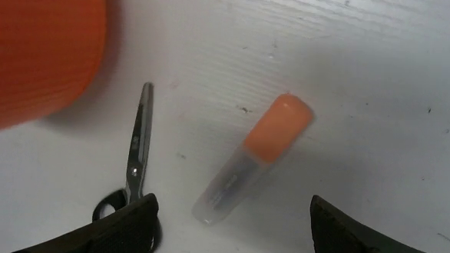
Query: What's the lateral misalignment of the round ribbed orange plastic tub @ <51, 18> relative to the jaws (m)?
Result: Left 0.085 metres.
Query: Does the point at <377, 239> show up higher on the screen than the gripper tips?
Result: No.
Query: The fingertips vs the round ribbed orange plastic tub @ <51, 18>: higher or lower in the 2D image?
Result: Lower.
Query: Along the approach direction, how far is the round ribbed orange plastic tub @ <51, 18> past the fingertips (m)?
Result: 0.060 metres.
